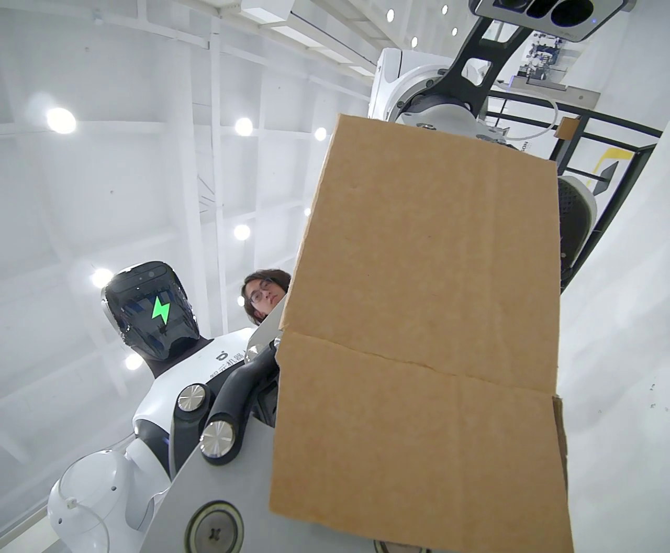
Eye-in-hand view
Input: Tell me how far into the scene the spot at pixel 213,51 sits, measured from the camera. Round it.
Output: About 2.8 m
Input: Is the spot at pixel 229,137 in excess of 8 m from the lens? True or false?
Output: False
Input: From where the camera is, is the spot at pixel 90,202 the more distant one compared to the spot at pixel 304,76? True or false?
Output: False
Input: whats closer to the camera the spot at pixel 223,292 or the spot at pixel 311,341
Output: The spot at pixel 311,341
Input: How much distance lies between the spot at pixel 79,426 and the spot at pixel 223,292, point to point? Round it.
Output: About 2.6 m
